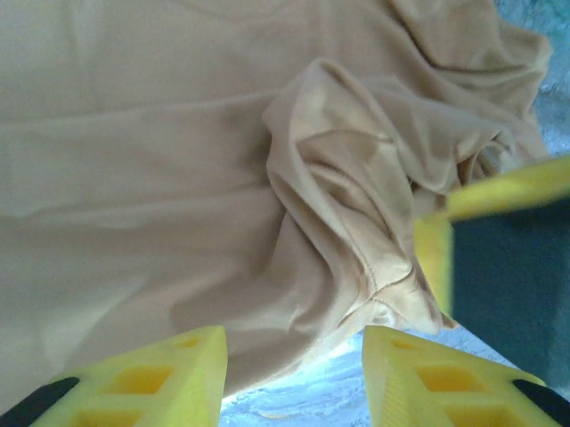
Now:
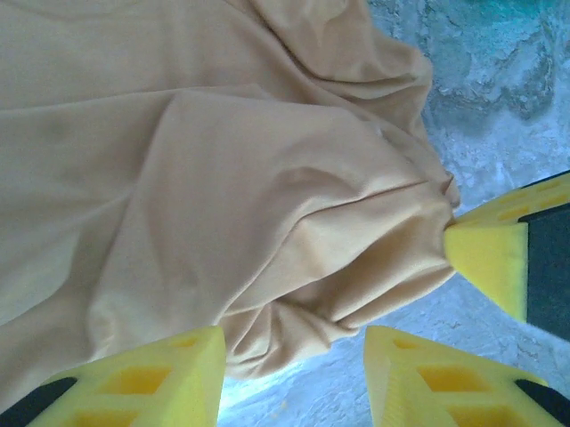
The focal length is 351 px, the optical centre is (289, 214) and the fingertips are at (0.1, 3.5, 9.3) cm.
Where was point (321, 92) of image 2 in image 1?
[439, 80]
